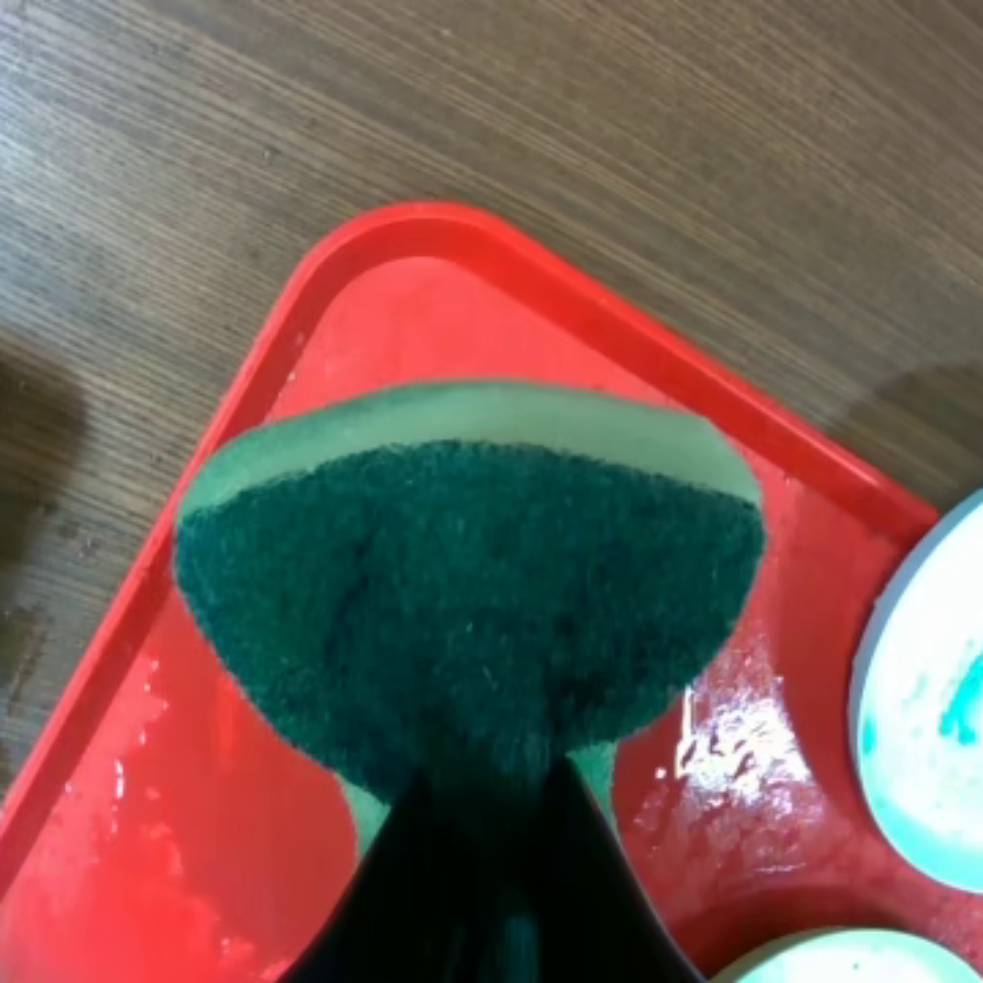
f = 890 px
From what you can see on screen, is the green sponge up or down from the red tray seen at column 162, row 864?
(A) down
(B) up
B
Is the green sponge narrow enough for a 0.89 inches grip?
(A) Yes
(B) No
B
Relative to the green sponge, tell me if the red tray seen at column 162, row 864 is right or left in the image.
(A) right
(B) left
B
